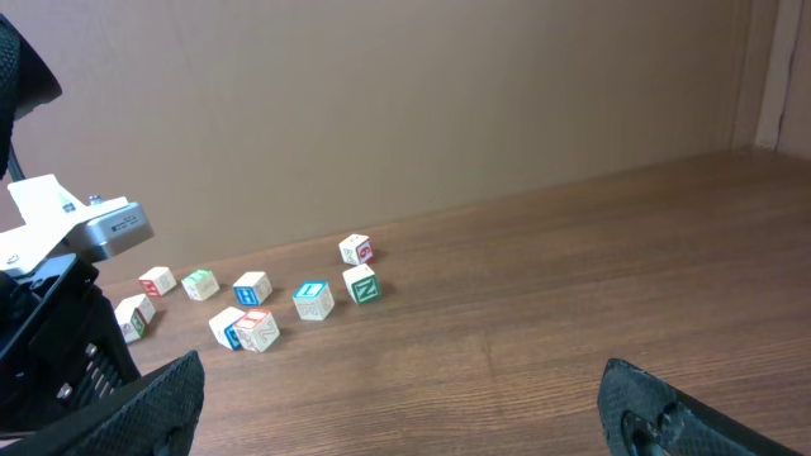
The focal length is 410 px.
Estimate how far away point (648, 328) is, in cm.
33.6
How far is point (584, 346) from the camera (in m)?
0.333
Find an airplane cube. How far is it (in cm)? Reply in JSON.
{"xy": [313, 302], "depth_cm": 43.5}
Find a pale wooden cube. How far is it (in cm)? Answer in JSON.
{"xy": [255, 327], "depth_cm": 40.9}
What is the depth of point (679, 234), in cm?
44.5
